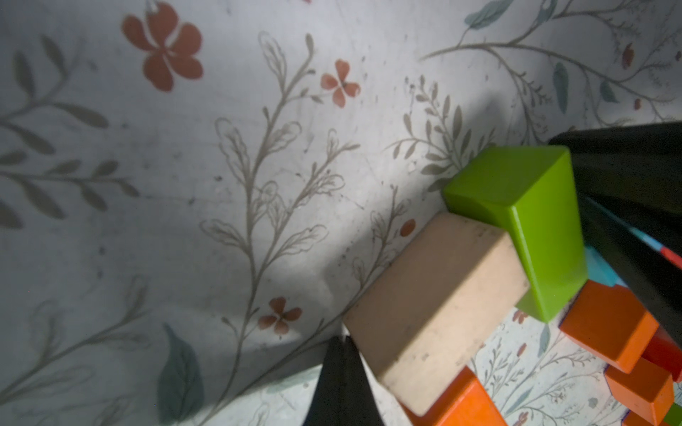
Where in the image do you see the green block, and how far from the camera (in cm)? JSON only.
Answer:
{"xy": [531, 206], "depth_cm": 7.5}

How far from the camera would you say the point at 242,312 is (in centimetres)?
7.7

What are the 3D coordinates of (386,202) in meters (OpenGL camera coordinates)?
(0.017, 0.003, -0.088)

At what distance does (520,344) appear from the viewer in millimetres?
148

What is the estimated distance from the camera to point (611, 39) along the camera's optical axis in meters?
0.116

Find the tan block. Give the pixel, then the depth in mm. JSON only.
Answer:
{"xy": [436, 306], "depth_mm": 73}

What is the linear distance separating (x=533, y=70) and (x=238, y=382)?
163mm

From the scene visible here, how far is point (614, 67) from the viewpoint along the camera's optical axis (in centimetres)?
12.2

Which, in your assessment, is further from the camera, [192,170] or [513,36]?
[513,36]

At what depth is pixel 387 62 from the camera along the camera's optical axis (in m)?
0.077

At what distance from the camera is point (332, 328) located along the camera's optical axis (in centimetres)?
9.2

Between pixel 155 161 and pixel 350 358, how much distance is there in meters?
0.079

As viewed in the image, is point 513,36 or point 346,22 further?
point 513,36

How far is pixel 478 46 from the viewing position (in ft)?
0.290

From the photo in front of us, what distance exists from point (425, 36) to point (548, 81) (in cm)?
7.0

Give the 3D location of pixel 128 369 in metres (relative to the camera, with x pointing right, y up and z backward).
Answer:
(-0.061, -0.042, -0.068)

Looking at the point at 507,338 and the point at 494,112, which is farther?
the point at 507,338

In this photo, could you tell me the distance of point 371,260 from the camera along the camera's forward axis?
0.300ft

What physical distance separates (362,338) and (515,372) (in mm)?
139
